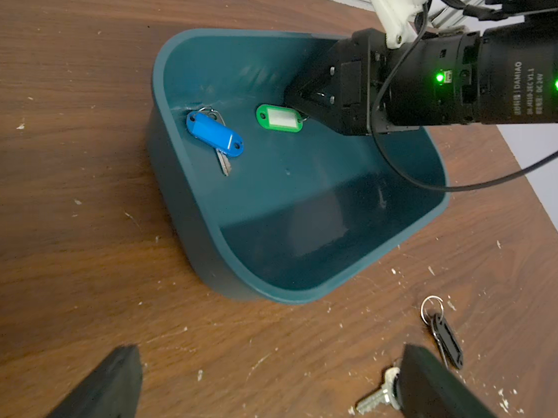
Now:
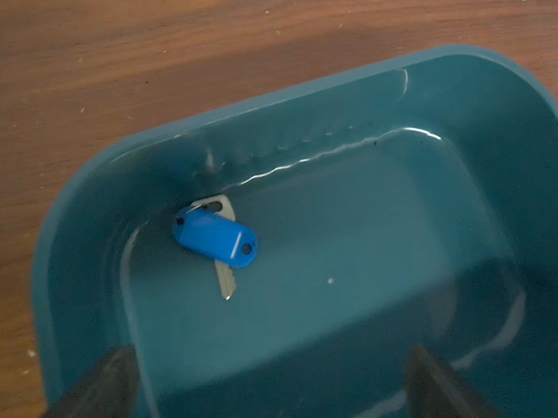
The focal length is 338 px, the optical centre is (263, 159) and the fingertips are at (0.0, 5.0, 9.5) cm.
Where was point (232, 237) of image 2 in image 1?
[227, 136]
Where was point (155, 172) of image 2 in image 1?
[190, 71]
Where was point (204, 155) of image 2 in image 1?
[218, 70]
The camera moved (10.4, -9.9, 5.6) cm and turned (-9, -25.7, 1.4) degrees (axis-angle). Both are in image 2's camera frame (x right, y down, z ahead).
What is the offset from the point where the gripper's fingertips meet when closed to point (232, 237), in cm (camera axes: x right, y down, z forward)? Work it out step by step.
In image 1: (227, 136)
Lens distortion: small
Without the rotation = (227, 136) rotated by (9, 25.7, -1.4) degrees = (384, 77)
Shift in y = 77 - 237 = -160 px
Pixels from centre = 77 - 159 = -82 px
Depth = (focal length * move down - pixels from centre * move ahead) / shift = (338 * (-9.9) - (-82) * 5.6) / (-160) = (-3346.2 - (-459.2)) / (-160) = -2887 / (-160) = 18.0 cm
Right of the camera ≈ -1.7 cm
Down from the camera ≈ 3.9 cm
Offset = (right, down, depth) - fingertips = (-1.7, 3.9, 18.0) - (0.0, 5.0, 9.5) = (-1.7, -1.1, 8.5) cm
Is that point where the fingertips would close? no
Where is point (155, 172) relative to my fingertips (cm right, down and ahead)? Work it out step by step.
In image 1: (190, 71)
Lens distortion: small
Without the rotation = (190, 71) rotated by (9, 25.7, -1.4) degrees = (342, 10)
Shift in x = 342 - 155 = 187 px
Pixels from centre = 342 - 263 = 79 px
Depth = (focal length * move right - pixels from centre * move ahead) / shift = (338 * 10.4 - 79 * 5.6) / 187 = (3515.2 - 442.4) / 187 = 3072.8 / 187 = 16.4 cm
Right of the camera = (x - centre x) * depth / focal length = (155 - 263) * 16.4 / 338 = -5.2 cm
Down from the camera = (y - centre y) * depth / focal length = (172 - 159) * 16.4 / 338 = 0.6 cm
Offset = (right, down, depth) - fingertips = (-5.2, 0.6, 16.4) - (0.0, 5.0, 9.5) = (-5.2, -4.4, 6.9) cm
Is that point where the fingertips would close? no
